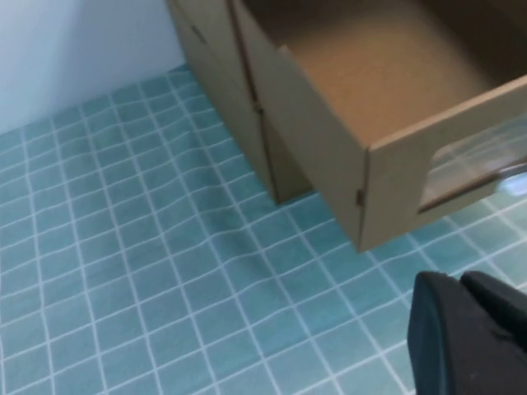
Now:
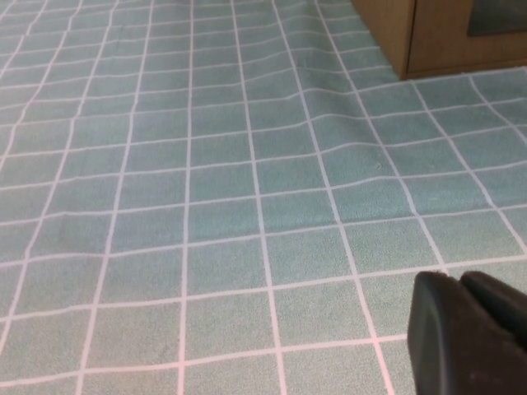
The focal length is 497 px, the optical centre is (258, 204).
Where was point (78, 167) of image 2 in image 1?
[62, 358]
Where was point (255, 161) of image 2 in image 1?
[193, 314]
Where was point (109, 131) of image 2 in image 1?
[73, 314]
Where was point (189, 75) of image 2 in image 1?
[117, 235]
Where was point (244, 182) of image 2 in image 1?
[190, 338]
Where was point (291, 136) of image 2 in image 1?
[212, 283]
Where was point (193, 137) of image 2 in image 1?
[140, 303]
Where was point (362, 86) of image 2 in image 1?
[251, 219]
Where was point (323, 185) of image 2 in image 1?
[245, 325]
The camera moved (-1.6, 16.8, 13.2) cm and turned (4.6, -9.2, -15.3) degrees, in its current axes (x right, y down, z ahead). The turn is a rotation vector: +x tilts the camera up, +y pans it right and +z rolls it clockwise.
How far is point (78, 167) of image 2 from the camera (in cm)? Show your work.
Match in image 1: (62, 358)
Lens distortion: small
With the camera's turn undone = (62, 358) rotated by (-4.6, 9.2, 15.3) degrees = (108, 347)
Shift in y = 347 − 167 = 180 px
Pixels from centre = 347 − 204 = 143 px
Depth = (focal length × move down − pixels from centre × move ahead) ÷ shift = (497 × 16.8 − 143 × 13.2) ÷ 180 = (8349.6 − 1887.6) ÷ 180 = 6462 ÷ 180 = 35.9 cm
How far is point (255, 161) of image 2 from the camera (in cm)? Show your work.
Match in image 1: (193, 314)
Lens distortion: small
With the camera's turn undone = (193, 314) rotated by (-4.6, 9.2, 15.3) degrees = (240, 344)
Shift in y = 344 − 161 = 183 px
Pixels from centre = 344 − 204 = 140 px
Depth = (focal length × move down − pixels from centre × move ahead) ÷ shift = (497 × 16.8 − 140 × 13.2) ÷ 183 = (8349.6 − 1848) ÷ 183 = 6501.6 ÷ 183 = 35.5 cm
